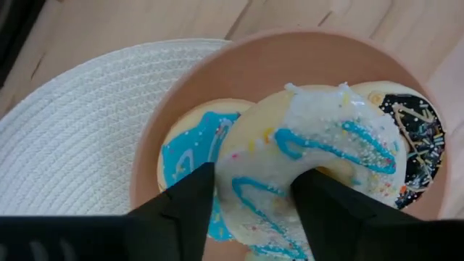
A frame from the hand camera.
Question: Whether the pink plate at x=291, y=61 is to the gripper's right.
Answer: yes

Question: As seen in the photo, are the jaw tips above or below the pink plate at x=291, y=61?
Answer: below

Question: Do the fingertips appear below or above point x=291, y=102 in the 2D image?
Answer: below

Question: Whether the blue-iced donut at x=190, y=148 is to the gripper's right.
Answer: no

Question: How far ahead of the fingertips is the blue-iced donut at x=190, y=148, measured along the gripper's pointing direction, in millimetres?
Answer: 7

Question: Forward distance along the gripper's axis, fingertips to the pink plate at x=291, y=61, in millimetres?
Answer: 42

